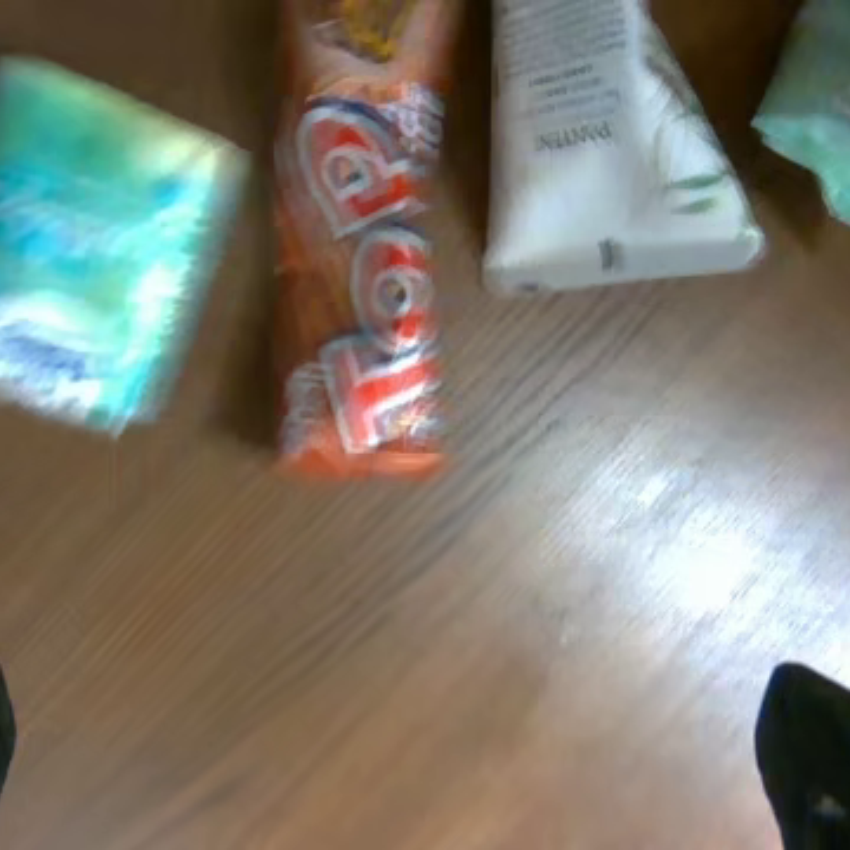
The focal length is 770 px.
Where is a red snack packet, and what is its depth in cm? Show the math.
Location: (364, 46)
Edge pixels: (280, 234), (424, 239)
Apparent size = sqrt((424 - 280)^2 + (239 - 234)^2) = 144 px
True size ≈ 4.1 cm
Depth = focal length * true size / apparent size = 770 * 4.1 / 144 = 21.9 cm
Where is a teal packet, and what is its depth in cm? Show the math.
Location: (95, 190)
Edge pixels: (27, 406), (126, 97)
Apparent size = sqrt((126 - 27)^2 + (406 - 97)^2) = 324 px
True size ≈ 8.0 cm
Depth = focal length * true size / apparent size = 770 * 8.0 / 324 = 19.0 cm
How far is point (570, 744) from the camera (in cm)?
28.9
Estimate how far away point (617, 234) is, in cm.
20.7
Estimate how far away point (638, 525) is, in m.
0.278
